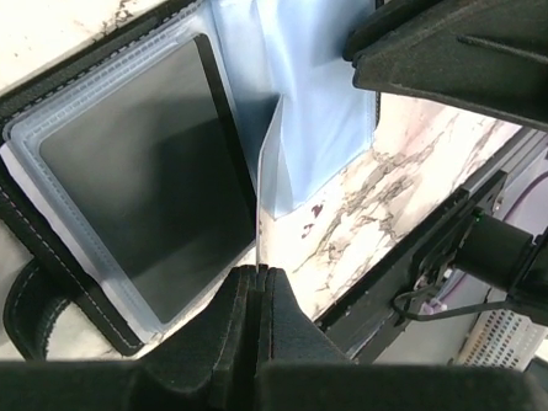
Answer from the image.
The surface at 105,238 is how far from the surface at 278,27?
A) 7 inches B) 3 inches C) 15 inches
B) 3 inches
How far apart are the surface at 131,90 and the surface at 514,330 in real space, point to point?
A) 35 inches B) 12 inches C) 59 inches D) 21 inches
A) 35 inches
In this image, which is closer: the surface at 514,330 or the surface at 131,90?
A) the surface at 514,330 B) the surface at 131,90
B) the surface at 131,90
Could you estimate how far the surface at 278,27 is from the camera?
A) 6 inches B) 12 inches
A) 6 inches
